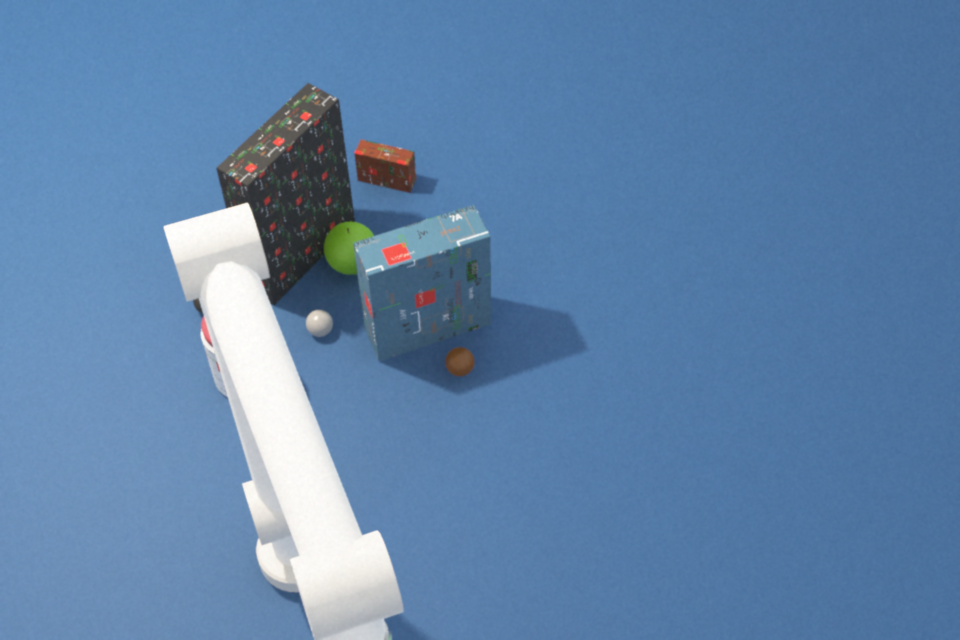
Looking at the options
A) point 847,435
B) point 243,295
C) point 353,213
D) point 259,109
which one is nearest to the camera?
point 243,295

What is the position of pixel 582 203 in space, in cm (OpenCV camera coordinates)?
(16.3, -18.5, 231.1)

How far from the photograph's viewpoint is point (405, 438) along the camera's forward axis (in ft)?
6.788

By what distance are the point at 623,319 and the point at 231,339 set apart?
34.12 inches

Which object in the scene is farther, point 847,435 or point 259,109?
point 259,109

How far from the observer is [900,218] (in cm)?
228.6

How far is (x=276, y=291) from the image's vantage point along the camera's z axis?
218.7cm

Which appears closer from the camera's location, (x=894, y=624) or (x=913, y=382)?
(x=894, y=624)

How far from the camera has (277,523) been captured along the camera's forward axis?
70.94 inches

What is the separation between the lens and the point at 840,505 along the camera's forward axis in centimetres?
199.9

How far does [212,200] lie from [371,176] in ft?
0.842

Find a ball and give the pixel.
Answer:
[319, 323]

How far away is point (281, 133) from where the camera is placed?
2.028 metres

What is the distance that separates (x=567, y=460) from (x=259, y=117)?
819mm

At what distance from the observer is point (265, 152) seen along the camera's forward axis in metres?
2.008

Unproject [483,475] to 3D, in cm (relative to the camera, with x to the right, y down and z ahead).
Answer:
(0.5, 21.7, 203.3)

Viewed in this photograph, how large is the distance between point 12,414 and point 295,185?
526mm

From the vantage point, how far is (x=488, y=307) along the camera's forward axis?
2.141m
